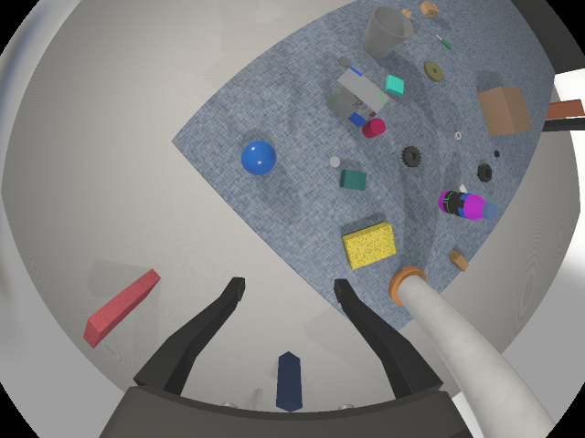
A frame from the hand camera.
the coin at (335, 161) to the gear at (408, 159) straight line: 14 centimetres
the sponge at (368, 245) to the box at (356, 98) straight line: 23 centimetres
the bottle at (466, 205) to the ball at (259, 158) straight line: 36 centimetres
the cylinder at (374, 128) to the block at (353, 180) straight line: 9 centimetres
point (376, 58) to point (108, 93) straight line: 195 centimetres
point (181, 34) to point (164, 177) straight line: 111 centimetres
